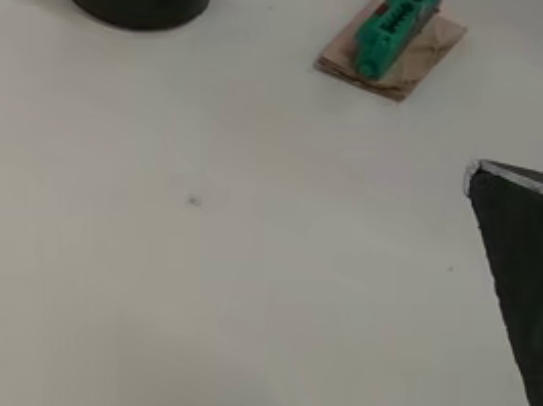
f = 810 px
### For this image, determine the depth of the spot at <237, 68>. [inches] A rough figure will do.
9 inches

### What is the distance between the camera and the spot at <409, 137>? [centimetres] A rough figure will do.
23 centimetres

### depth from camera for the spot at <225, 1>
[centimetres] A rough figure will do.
25 centimetres

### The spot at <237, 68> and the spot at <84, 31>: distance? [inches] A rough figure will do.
2 inches

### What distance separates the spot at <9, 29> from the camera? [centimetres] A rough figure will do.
22 centimetres

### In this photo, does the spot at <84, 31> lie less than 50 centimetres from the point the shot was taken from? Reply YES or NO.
YES

